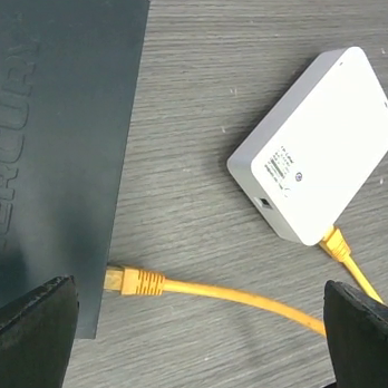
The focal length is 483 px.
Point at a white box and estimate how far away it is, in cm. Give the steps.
Position in the image: (314, 143)
Edge pixels: (261, 215), (378, 80)
Span in pixels = √((378 − 261)² + (215 − 80)²) = 179 px
True span ≈ 10.6 cm
Distance = focal length × true span ÷ span in pixels = 483 × 10.6 ÷ 179 = 28.6 cm
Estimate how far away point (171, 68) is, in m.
0.25
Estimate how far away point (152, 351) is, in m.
0.26
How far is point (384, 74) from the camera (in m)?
0.32
